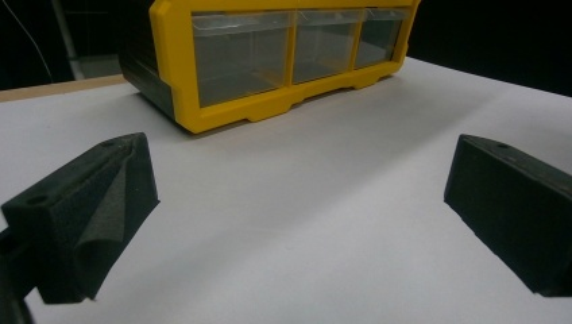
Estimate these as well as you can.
Give me the range from the camera to the point at [27, 127]. Report lengths in centimetres. Tell me briefly.
The depth is 27.2 cm.
Tell me the distance from the camera to the point at [155, 39]. Report lengths in centimetres. Tell me briefly.
It's roughly 22.1 cm from the lens.
Who is nearer to the camera, the point at [119, 132] or the point at [162, 222]? Tell me briefly.
Closer: the point at [162, 222]
Please report the distance between the lens and the point at [320, 153]. Report lengths in centimetres. Tell me briefly.
Somewhere near 27.6 cm.
the depth at the point at [532, 263], in centimetres? Tell me briefly.
The camera is 6.6 cm from the point at [532, 263].
